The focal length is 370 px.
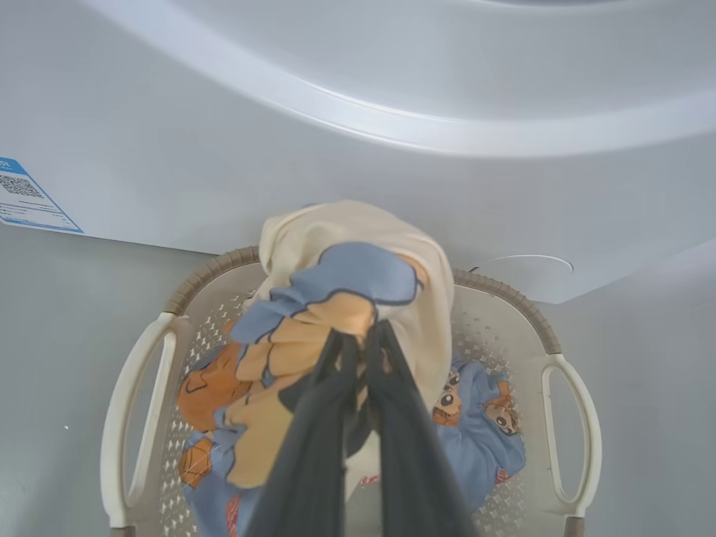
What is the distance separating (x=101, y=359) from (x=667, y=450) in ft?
2.020

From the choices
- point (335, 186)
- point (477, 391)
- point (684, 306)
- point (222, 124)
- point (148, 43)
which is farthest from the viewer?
point (684, 306)

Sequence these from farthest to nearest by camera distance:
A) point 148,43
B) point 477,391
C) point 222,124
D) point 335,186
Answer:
point 477,391 → point 335,186 → point 222,124 → point 148,43

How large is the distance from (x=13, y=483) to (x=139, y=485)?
0.629 ft

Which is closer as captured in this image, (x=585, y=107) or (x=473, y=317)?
(x=585, y=107)

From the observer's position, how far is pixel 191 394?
240 millimetres

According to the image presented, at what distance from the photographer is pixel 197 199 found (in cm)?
27.1

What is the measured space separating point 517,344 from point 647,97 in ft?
0.661

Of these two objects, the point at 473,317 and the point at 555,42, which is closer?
the point at 555,42

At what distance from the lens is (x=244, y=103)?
7.23 inches

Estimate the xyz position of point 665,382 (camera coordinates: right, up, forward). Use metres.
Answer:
(0.392, -0.147, 0.445)

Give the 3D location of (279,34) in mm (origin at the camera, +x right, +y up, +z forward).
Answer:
(-36, 107, 165)

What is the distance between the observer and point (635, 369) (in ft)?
1.444

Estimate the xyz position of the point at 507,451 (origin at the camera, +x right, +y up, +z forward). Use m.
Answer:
(0.121, -0.149, 0.295)

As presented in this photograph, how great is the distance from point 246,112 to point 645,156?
8.86 inches

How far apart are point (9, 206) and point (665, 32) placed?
434 mm

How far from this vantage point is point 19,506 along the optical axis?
282 mm

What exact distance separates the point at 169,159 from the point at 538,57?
21.5 cm

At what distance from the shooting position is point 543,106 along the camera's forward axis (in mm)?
191

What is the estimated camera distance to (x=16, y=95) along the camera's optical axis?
0.596ft

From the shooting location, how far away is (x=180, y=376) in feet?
0.788

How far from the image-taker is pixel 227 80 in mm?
173

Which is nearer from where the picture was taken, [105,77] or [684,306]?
[105,77]
